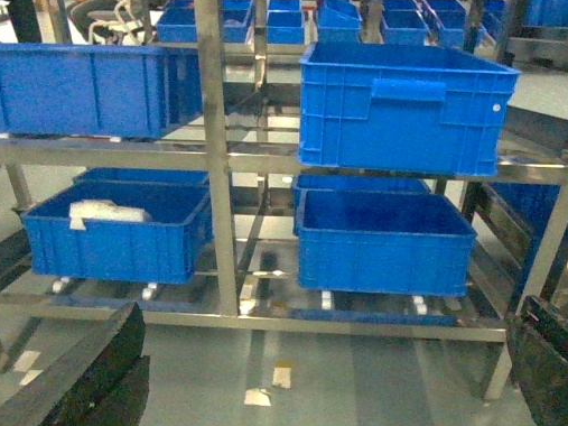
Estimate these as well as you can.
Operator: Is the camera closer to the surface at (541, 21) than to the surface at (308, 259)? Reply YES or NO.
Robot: NO
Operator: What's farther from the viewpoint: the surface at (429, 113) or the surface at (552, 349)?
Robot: the surface at (429, 113)
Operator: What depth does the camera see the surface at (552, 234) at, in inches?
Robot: 33.9 inches
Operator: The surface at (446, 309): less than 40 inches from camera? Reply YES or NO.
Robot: NO
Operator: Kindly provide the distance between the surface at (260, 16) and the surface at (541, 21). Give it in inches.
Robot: 33.2 inches
